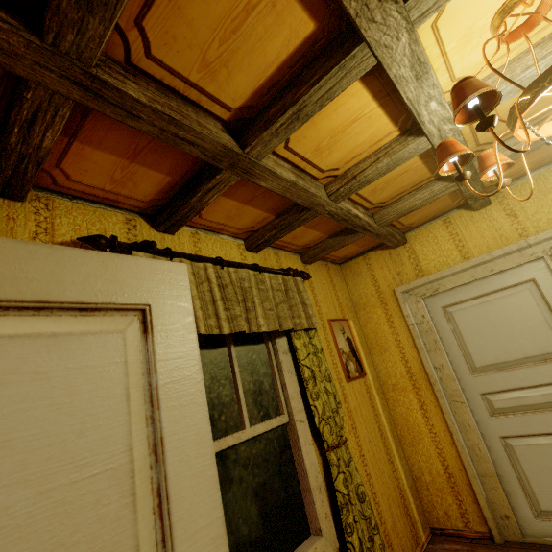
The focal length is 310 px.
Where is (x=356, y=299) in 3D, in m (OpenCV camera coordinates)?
(1.00, 0.28, 3.86)

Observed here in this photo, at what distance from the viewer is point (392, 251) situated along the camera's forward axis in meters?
3.63

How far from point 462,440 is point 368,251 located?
2124 millimetres

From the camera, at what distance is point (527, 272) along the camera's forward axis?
287 centimetres

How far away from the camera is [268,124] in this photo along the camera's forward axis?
4.70 ft

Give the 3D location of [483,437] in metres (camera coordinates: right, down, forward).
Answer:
(1.94, 1.50, 2.99)

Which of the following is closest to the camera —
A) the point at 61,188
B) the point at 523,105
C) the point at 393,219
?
the point at 523,105

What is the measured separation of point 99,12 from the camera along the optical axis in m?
0.87

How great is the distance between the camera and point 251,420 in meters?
2.15

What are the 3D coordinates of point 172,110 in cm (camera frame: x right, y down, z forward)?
(-43, -69, 124)

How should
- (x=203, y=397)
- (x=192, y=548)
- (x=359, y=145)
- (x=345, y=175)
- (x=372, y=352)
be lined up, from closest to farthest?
1. (x=192, y=548)
2. (x=203, y=397)
3. (x=359, y=145)
4. (x=345, y=175)
5. (x=372, y=352)

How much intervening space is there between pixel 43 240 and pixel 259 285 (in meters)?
1.37

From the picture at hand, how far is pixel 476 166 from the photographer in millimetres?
2367

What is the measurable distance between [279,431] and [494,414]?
2116 millimetres

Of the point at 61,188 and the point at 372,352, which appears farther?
the point at 372,352

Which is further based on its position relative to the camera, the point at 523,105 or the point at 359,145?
the point at 359,145

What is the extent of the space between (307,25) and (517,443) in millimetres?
3587

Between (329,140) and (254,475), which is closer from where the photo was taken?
(329,140)

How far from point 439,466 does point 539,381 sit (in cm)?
124

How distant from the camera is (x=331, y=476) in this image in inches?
94.6

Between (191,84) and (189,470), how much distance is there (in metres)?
1.38

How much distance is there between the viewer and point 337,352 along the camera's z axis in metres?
3.16

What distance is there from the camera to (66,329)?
682mm
